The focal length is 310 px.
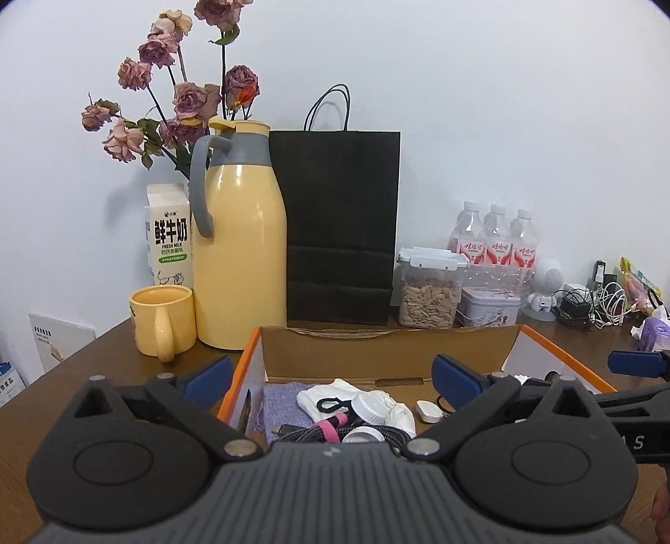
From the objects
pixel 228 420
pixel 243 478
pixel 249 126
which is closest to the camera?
pixel 243 478

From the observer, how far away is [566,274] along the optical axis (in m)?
0.611

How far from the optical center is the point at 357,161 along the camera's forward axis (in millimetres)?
486

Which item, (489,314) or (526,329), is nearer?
(526,329)

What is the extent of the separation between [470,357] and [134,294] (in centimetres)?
46.3

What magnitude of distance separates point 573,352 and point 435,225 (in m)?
0.373

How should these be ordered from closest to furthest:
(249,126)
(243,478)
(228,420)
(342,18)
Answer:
(243,478) < (228,420) < (249,126) < (342,18)

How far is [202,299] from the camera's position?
405mm

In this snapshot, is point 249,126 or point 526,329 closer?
point 526,329

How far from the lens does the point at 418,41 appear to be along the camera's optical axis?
50.8cm

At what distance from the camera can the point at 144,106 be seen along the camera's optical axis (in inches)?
22.66

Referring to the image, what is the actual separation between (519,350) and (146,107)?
2.918 ft

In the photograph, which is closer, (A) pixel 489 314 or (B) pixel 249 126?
(B) pixel 249 126

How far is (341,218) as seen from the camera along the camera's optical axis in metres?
0.511

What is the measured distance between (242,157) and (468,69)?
0.523 metres

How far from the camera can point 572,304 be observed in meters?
0.554

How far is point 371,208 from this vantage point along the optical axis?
1.639 ft

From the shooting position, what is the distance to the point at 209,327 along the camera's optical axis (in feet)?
1.344

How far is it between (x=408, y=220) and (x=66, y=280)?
3.235ft

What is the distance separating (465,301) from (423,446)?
0.531 metres

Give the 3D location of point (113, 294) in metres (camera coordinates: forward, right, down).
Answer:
(0.700, -0.597, 0.041)

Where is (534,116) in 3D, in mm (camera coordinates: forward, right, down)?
(528, 458, -369)

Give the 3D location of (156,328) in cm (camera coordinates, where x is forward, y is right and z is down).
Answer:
(32.8, -21.0, 5.8)
